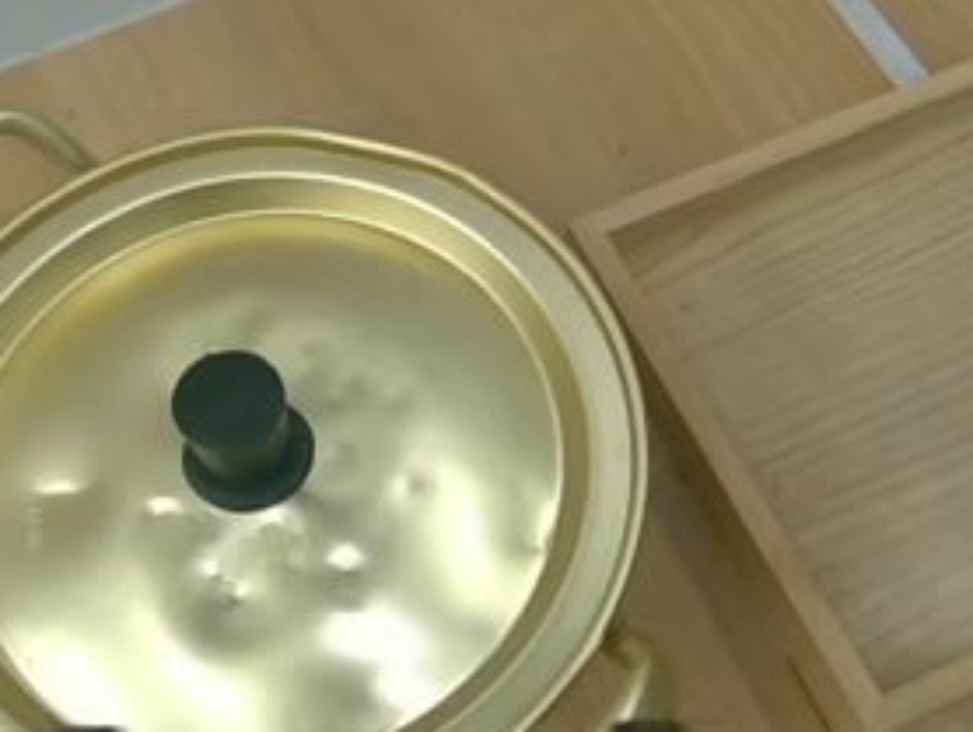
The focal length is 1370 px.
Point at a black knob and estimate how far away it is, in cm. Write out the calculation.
Position in the image: (246, 453)
Edges: (201, 358), (273, 503)
Size in the image = sqrt((273 - 201)^2 + (503 - 358)^2) = 162 px
Actual size ≈ 3.4 cm
Depth = focal length * actual size / size in the image = 1370 * 3.4 / 162 = 28.8 cm
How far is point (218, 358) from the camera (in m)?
0.276
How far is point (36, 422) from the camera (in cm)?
30.3
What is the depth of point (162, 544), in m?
0.286
